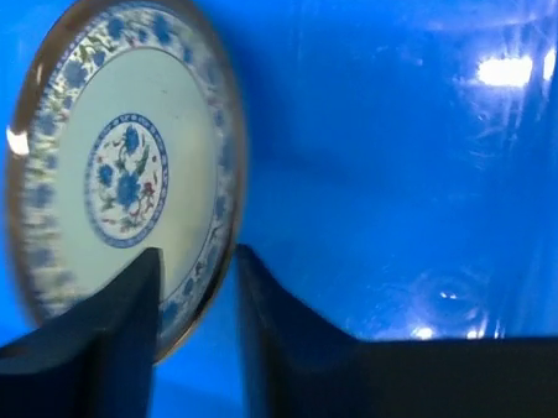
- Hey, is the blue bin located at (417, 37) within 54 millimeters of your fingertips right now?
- no
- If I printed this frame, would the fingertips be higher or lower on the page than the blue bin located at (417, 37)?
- lower
